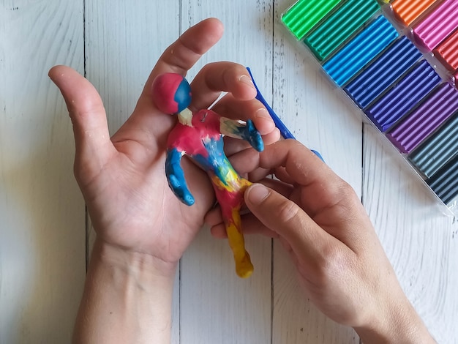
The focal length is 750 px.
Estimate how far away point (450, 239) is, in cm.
62.9
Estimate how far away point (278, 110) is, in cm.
62.9
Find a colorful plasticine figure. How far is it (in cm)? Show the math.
Pixel: (206, 155)
Edges: (170, 73), (252, 271)
Size in pixels = √((252 - 170)² + (271 - 73)²) = 214 px
True size ≈ 15.0 cm
Distance from the camera = focal length · true size / size in pixels = 750 · 15.0 / 214 = 52.6 cm
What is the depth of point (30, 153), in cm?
61.2
